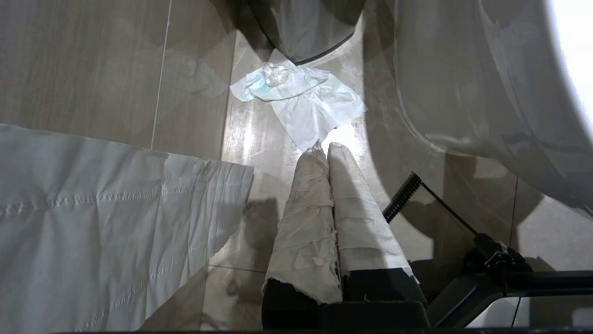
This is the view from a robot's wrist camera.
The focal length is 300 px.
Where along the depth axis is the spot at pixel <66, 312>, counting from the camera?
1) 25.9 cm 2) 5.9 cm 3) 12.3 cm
3
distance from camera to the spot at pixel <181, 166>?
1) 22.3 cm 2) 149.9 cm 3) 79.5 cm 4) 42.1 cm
1
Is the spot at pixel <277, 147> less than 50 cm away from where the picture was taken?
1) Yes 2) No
2
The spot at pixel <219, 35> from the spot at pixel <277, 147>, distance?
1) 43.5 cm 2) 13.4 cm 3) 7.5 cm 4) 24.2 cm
4
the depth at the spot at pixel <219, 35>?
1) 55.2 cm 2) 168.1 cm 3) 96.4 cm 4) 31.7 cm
1
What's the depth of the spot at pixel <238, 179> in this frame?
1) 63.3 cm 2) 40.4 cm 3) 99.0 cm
2
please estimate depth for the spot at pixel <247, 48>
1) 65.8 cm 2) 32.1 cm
1
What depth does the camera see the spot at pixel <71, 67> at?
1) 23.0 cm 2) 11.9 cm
1
